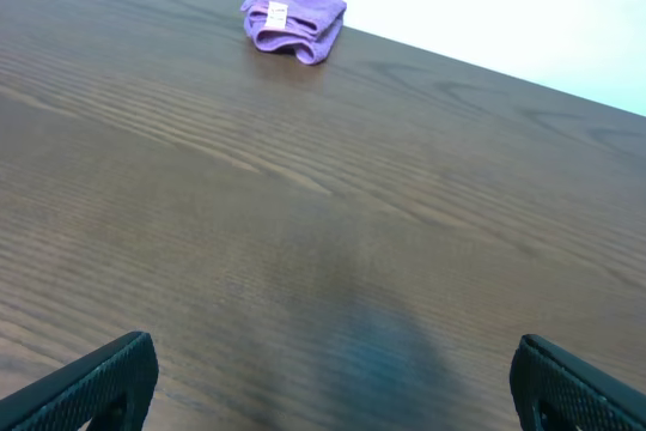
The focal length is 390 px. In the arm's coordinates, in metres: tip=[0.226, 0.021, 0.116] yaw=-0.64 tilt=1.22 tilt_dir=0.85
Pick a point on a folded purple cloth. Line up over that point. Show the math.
Folded purple cloth: at (303, 28)
Going straight down, the gripper lands: below the image
Gap right in the image ≈ -0.013 m
Gap up in the image ≈ 0.406 m
Image right, in the arm's axes = (cos(yaw), sin(yaw)) = (cos(-0.64), sin(-0.64)) = (0.802, -0.597)
Image up, in the arm's axes = (-sin(yaw), cos(yaw)) = (0.597, 0.802)
Move = gap right × image right + gap up × image up = -0.013 × (0.802, -0.597) + 0.406 × (0.597, 0.802) = (0.232, 0.333) m
Target = tip + move = (0.226, 0.021) + (0.232, 0.333) = (0.458, 0.354) m
Distance to move = √(0.232² + 0.333²) = 0.406 m
Lined up already (within 0.02 m)? 0.406 ≥ 0.02, so no
